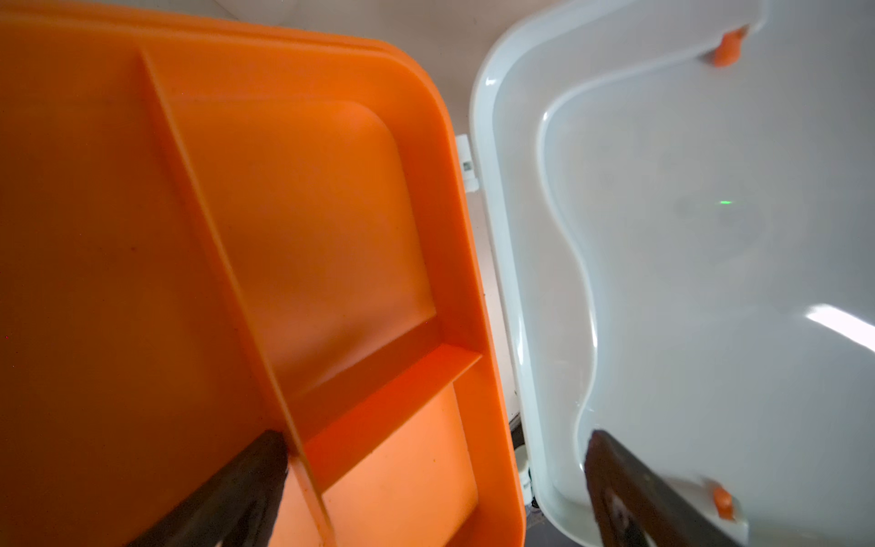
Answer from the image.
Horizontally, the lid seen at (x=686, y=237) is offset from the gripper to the right.
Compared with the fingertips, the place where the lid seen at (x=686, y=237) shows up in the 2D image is higher.
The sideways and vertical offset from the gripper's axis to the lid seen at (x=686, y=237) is 4 inches right and 2 inches up.
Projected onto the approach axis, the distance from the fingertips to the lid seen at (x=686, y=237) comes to 2 inches.
